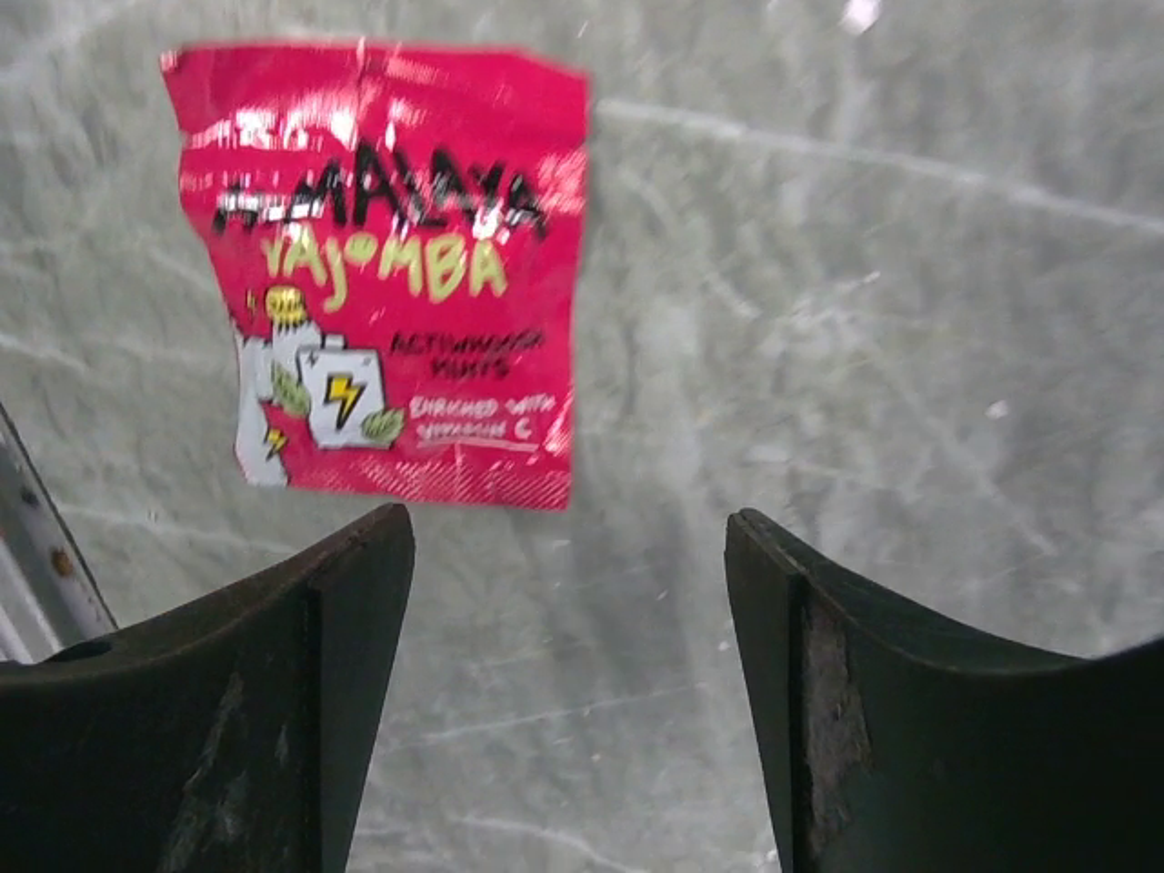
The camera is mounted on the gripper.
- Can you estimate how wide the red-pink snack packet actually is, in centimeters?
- 8 cm
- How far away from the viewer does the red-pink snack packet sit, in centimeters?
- 16 cm
